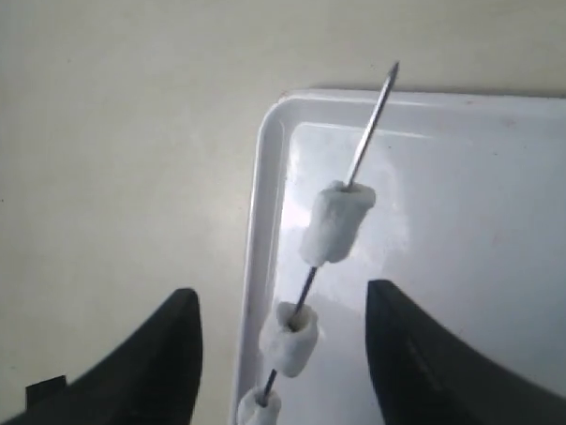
From the viewpoint of this photo, the spot at column 52, row 234 is five hundred two millimetres away.
Checking the spot at column 13, row 95 against the spot at column 322, row 165, the one with less depth is the spot at column 322, row 165.
Between the spot at column 439, row 299 and the spot at column 34, row 112, the object deeper in the scene is the spot at column 34, row 112.
When the spot at column 239, row 257 and the spot at column 393, row 322 are compared by camera distance, the farther is the spot at column 239, row 257.
The Euclidean distance from the spot at column 322, row 165 to the spot at column 34, row 112 measures four hundred four millimetres.
From the spot at column 13, row 95 to the spot at column 52, row 234 it is one hundred eighty-five millimetres.
